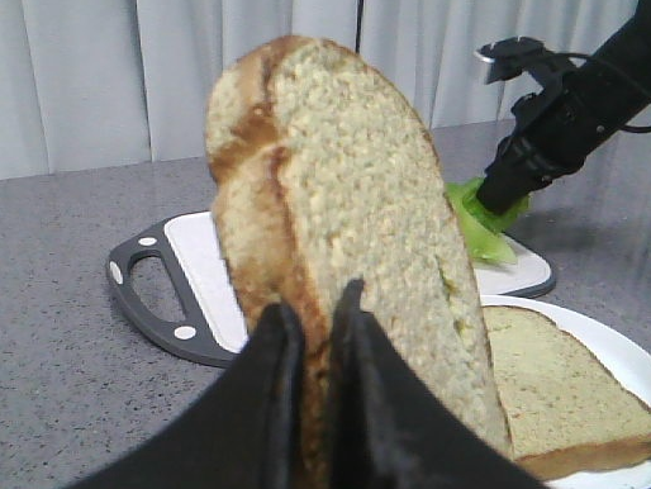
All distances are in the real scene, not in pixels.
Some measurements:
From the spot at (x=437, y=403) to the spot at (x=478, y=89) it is 926 millimeters.
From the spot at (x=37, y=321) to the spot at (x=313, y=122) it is 396 millimeters.
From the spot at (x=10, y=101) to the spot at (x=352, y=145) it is 638 millimeters.
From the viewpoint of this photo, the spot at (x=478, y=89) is 947 millimeters away.
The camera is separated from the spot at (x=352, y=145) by 155 millimeters.
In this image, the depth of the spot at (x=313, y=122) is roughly 142 millimeters.
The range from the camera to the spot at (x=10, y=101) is 672 millimeters.
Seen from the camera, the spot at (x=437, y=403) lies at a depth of 86 millimeters.
